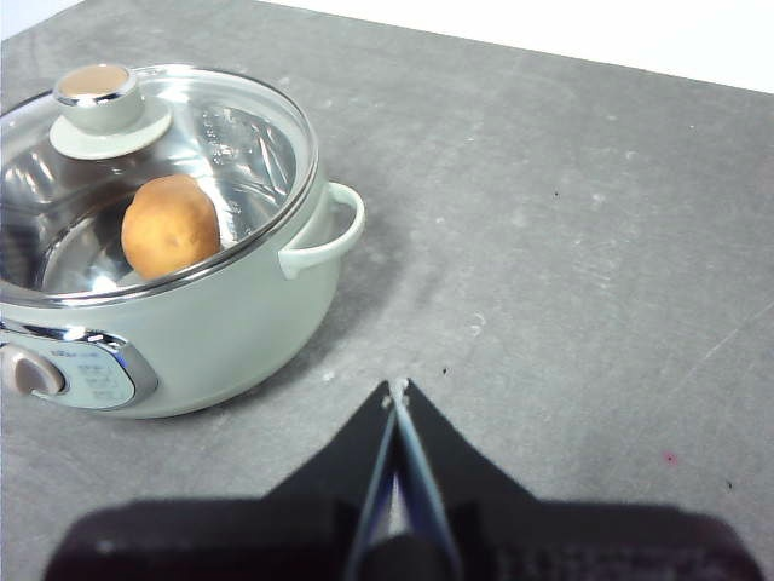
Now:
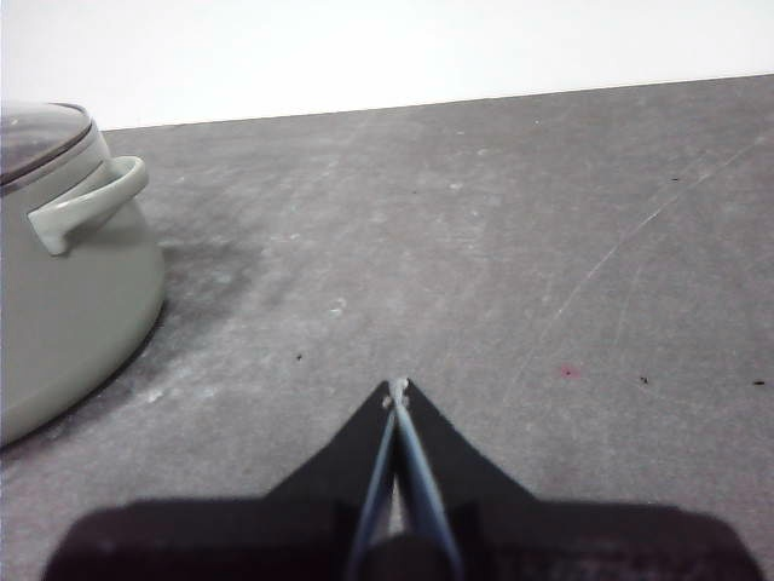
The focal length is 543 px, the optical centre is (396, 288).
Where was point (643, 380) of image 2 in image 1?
[729, 485]
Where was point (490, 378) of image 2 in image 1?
[604, 443]
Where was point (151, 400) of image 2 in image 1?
[326, 379]
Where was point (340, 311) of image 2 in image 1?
[480, 330]
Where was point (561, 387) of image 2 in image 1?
[661, 472]
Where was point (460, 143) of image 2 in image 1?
[608, 134]
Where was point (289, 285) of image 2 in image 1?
[435, 283]
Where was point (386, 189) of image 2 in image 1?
[529, 181]
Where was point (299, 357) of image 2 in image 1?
[444, 371]
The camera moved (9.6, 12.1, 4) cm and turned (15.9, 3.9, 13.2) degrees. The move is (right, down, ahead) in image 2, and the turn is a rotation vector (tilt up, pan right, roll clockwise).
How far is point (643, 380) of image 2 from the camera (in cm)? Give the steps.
Same point in image 1: (729, 485)
Lens distortion: small
With the camera's turn undone = (729, 485) rotated by (-15.9, -3.9, -13.2) degrees = (776, 574)
Disparity in y = 574 − 380 = 194 px
Pixels from centre = 574 − 288 = 286 px
Depth = (focal length × move down − pixels from centre × move ahead) ÷ disparity = (543 × 12.1 − 286 × 4) ÷ 194 = (6570.3 − 1144) ÷ 194 = 5426.3 ÷ 194 = 28.0 cm
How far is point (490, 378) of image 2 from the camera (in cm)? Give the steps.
Same point in image 1: (604, 443)
Lens distortion: small
With the camera's turn undone = (604, 443) rotated by (-15.9, -3.9, -13.2) degrees = (634, 561)
Disparity in y = 561 − 378 = 183 px
Pixels from centre = 561 − 288 = 273 px
Depth = (focal length × move down − pixels from centre × move ahead) ÷ disparity = (543 × 12.1 − 273 × 4) ÷ 183 = (6570.3 − 1092) ÷ 183 = 5478.3 ÷ 183 = 29.9 cm
